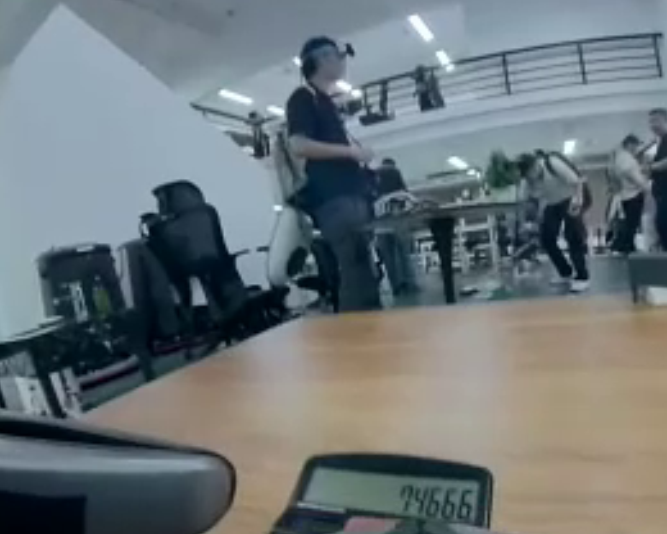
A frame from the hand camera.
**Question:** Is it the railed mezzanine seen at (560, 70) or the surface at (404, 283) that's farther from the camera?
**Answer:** railed mezzanine seen at (560, 70)

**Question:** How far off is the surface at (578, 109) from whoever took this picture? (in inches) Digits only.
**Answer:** 200

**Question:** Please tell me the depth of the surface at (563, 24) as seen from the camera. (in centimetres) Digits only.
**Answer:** 492

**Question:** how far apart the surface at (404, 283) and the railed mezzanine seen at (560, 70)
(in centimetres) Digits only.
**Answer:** 422

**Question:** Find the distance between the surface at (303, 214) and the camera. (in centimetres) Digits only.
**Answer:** 221

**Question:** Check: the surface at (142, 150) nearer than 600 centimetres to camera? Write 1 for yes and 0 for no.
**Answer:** 1

